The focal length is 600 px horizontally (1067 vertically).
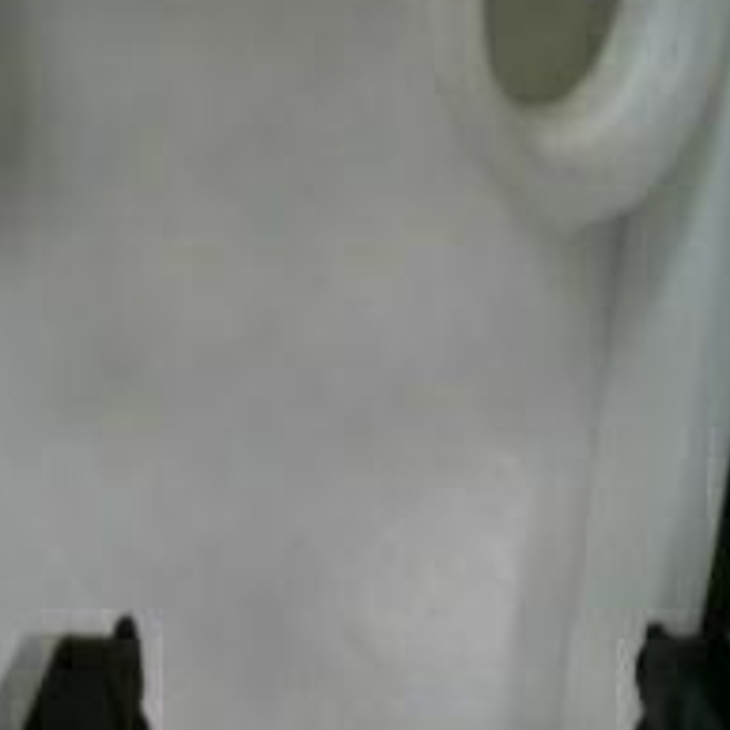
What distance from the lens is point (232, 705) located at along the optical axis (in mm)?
124

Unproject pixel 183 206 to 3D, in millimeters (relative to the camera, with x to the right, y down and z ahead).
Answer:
(-31, -15, 103)

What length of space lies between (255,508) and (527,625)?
0.056m

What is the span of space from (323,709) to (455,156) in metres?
0.068

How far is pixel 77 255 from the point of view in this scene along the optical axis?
104 millimetres

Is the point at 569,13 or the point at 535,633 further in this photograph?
the point at 535,633

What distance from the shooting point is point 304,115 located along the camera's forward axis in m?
0.100

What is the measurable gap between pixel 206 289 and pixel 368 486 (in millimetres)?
37

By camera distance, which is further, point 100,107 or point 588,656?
point 588,656

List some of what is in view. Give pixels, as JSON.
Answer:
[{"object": "corner socket", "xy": [584, 77]}]

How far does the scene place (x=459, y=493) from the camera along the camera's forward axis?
0.376 ft

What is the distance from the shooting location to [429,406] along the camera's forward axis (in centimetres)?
11.1

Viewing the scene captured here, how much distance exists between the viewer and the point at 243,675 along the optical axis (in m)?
0.122

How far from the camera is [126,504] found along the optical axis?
4.49 inches

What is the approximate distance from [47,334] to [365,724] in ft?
0.247

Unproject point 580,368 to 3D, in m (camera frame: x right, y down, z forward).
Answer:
(0.039, 0.000, 0.109)

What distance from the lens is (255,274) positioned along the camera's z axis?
0.345ft
